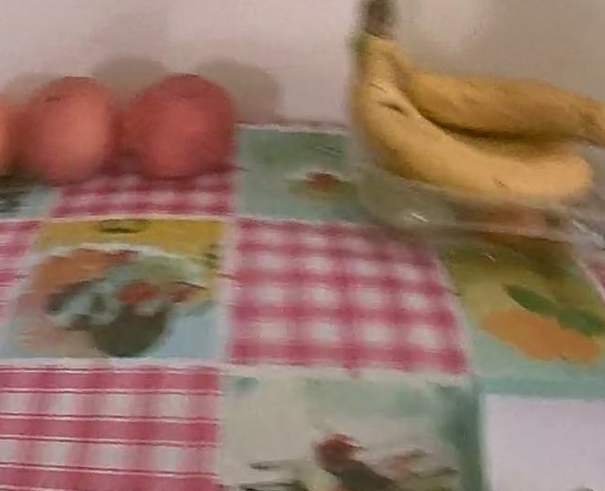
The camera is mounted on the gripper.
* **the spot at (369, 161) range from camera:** 0.330 metres
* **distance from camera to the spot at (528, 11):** 0.409 metres
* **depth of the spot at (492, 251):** 0.361 metres
